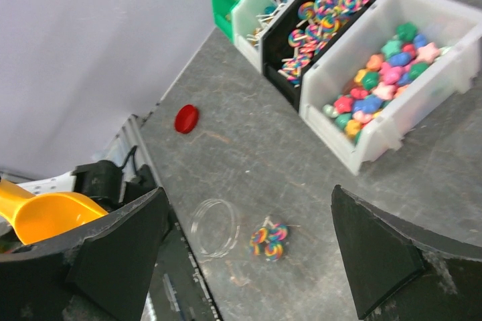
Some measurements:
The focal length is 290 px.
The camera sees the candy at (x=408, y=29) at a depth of 33.8 cm.
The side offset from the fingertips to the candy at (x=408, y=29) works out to 18.6 cm right.
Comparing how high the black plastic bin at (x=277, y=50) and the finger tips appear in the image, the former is higher.
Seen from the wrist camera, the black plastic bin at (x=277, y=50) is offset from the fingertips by 4.2 cm right.
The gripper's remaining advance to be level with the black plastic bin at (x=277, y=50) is 33.5 cm.
